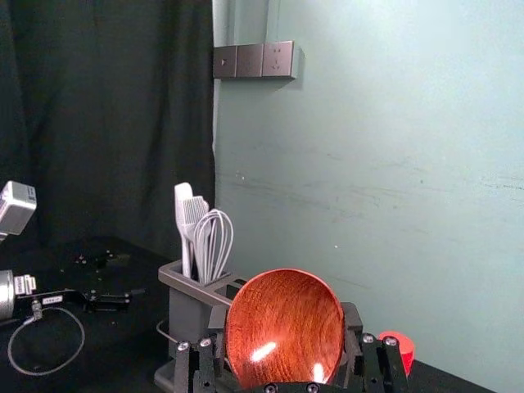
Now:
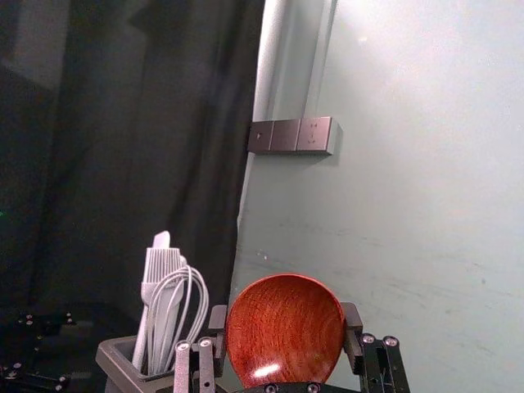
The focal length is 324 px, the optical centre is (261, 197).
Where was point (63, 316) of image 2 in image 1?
[104, 253]
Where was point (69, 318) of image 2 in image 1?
[109, 253]
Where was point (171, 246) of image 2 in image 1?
[156, 178]
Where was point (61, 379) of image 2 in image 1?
[126, 295]
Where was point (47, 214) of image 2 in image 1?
[35, 166]
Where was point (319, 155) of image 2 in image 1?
[284, 79]
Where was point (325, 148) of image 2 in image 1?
[289, 74]
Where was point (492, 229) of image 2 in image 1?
[429, 140]
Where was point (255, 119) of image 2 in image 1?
[216, 44]
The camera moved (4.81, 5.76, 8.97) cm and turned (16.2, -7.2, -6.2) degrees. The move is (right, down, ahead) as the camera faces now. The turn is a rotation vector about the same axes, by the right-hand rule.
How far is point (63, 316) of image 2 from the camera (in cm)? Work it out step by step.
In image 1: (104, 253)
Lens distortion: small
Corrected for the turn = (104, 253) rotated by (-16.2, 7.2, 6.2) degrees = (131, 332)
Parallax in x = 131 − 63 = 68 px
Pixels from centre = 131 − 261 = -130 px
Depth = (focal length × move right − pixels from centre × move ahead) ÷ parallax = (324 × 4.81 − (-130) × 8.97) ÷ 68 = (1558.44 − (-1166.1)) ÷ 68 = 2724.54 ÷ 68 = 40.1 cm
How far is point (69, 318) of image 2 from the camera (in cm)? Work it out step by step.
In image 1: (109, 253)
Lens distortion: small
Corrected for the turn = (109, 253) rotated by (-16.2, 7.2, 6.2) degrees = (136, 333)
Parallax in x = 136 − 69 = 67 px
Pixels from centre = 136 − 261 = -125 px
Depth = (focal length × move right − pixels from centre × move ahead) ÷ parallax = (324 × 4.81 − (-125) × 8.97) ÷ 67 = (1558.44 − (-1121.25)) ÷ 67 = 2679.69 ÷ 67 = 40.0 cm
